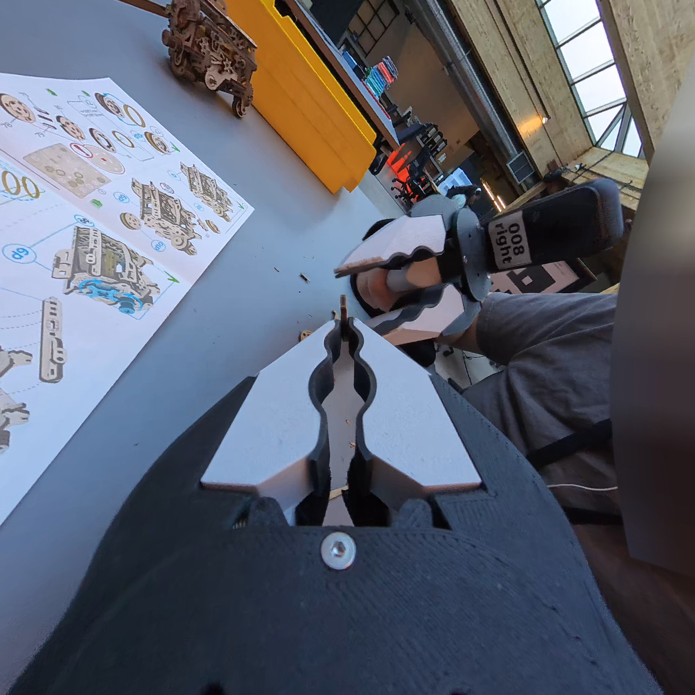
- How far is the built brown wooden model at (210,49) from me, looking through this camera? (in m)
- Around 0.318 m
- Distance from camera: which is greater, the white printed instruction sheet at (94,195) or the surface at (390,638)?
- The white printed instruction sheet at (94,195)
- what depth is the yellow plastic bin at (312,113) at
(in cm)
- Around 45.3 cm
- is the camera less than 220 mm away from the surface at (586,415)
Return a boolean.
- False
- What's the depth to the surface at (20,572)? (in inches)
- Around 3.6 in
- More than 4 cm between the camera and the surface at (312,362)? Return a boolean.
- True
